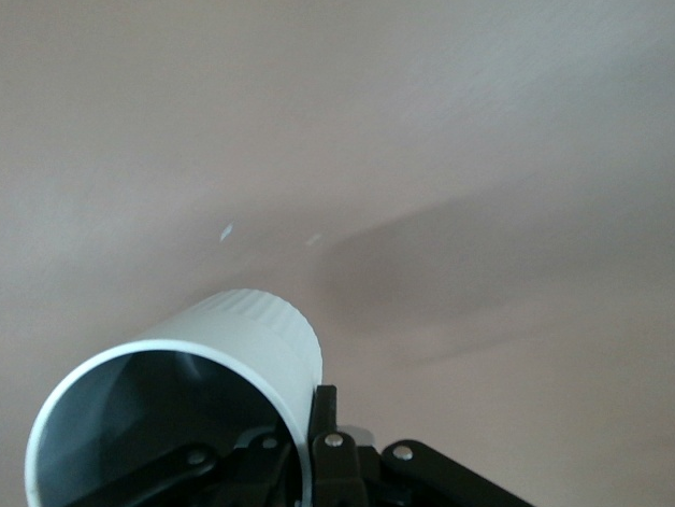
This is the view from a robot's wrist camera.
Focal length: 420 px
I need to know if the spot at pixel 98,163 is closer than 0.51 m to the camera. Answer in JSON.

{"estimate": true}

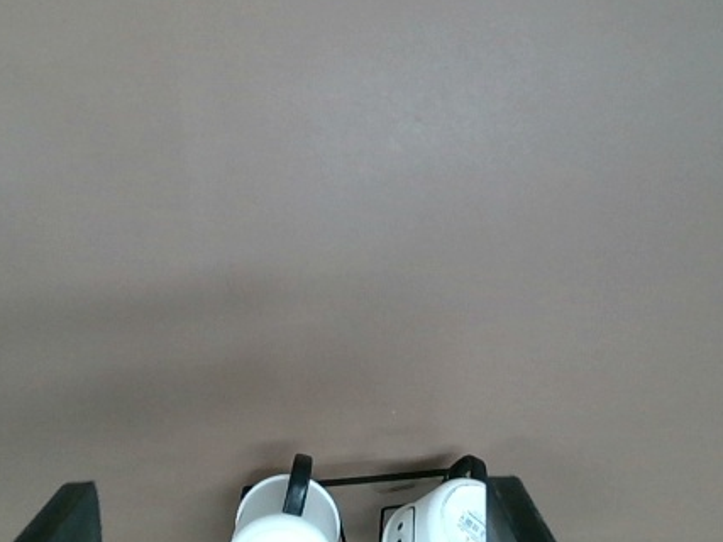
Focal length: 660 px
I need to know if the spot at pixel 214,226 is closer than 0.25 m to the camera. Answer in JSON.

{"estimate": false}

